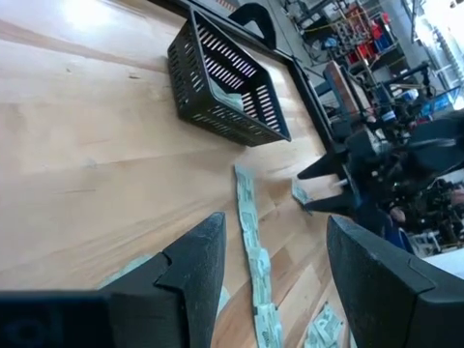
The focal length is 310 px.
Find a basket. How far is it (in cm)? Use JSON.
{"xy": [226, 87], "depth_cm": 41.5}
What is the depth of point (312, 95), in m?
0.770
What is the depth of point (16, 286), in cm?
14.7
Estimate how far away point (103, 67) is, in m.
0.251
